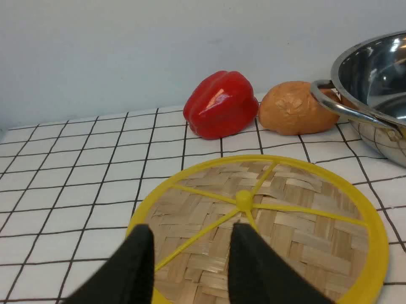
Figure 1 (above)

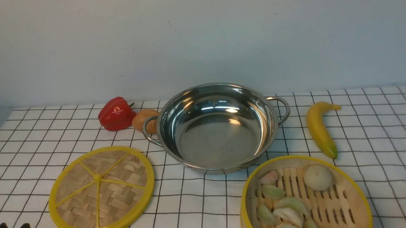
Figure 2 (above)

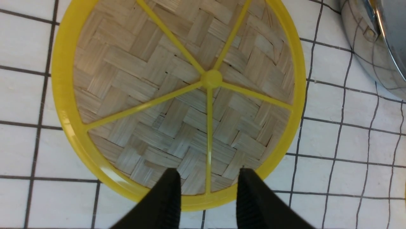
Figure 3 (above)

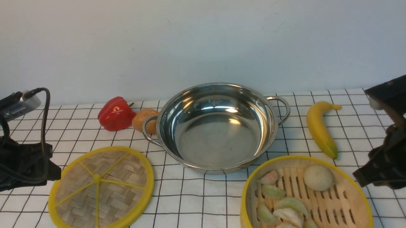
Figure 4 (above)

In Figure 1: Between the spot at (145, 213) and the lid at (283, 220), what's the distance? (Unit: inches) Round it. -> 5 in.
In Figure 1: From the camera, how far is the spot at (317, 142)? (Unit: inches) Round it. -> 17 in.
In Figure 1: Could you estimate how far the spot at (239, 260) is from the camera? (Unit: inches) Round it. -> 4 in.
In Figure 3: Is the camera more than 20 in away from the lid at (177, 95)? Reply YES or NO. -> NO.
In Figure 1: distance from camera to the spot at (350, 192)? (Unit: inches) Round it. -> 14 in.
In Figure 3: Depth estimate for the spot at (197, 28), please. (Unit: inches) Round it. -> 9 in.
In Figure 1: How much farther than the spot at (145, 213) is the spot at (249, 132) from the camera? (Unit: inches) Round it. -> 5 in.
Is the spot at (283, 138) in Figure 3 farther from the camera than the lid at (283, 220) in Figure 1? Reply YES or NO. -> NO.
